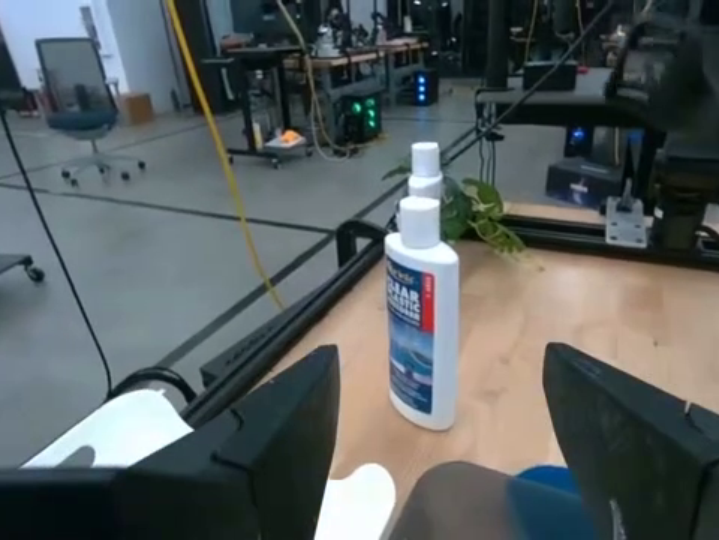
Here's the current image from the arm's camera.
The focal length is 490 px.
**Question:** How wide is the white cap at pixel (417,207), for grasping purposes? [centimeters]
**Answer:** Close to 3 centimetres.

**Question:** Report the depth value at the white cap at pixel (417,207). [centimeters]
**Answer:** I'd say 32 centimetres.

